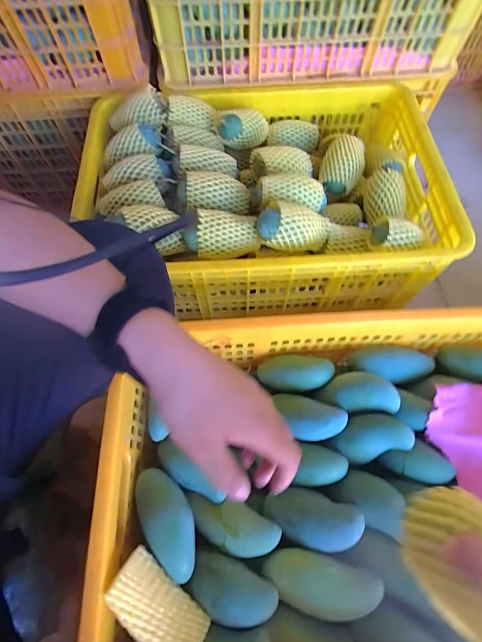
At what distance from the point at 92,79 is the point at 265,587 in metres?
0.84

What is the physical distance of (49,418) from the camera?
38.6cm

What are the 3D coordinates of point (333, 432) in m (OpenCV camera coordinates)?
(0.121, 0.147, 0.432)

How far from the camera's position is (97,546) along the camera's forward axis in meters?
0.32

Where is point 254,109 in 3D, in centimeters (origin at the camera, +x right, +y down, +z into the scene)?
(2.5, -39.4, 61.2)

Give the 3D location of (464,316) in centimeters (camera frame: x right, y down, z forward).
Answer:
(29.0, -0.6, 42.8)

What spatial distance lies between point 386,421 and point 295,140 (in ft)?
1.78

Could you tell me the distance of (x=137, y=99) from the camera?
57.2cm

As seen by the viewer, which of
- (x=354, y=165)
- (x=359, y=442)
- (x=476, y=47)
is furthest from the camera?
(x=476, y=47)

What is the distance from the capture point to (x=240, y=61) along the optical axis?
60.0 cm

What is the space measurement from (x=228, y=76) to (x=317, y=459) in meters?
0.69

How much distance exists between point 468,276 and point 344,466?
1007 mm

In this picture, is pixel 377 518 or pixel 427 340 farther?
pixel 427 340

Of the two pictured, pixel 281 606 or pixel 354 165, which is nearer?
pixel 281 606

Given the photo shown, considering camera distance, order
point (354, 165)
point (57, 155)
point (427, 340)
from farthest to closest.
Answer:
point (57, 155)
point (354, 165)
point (427, 340)

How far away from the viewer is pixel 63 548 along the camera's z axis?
578 millimetres

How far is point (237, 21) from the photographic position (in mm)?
567

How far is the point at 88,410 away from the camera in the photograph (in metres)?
0.67

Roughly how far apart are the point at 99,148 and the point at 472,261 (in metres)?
1.13

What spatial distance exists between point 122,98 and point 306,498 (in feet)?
2.32

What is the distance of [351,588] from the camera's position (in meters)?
0.35

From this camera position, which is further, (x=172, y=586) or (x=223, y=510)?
(x=223, y=510)

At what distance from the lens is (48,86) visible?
614mm
